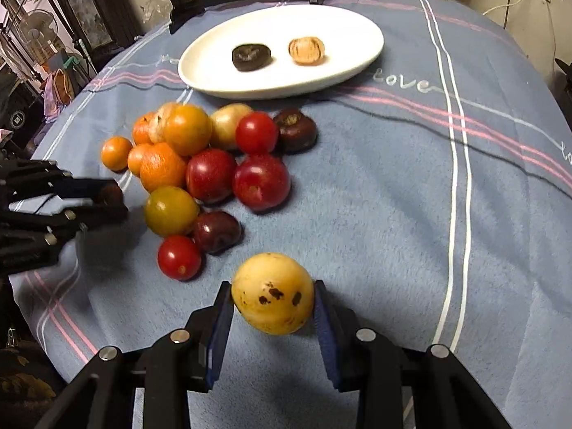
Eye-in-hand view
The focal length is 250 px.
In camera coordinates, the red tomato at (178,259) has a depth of 15 cm.
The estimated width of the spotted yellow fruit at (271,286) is 4 cm.
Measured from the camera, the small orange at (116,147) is 22 cm away.
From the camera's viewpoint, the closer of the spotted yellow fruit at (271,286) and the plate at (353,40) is the spotted yellow fruit.
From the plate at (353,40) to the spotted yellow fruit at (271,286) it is 31 cm.
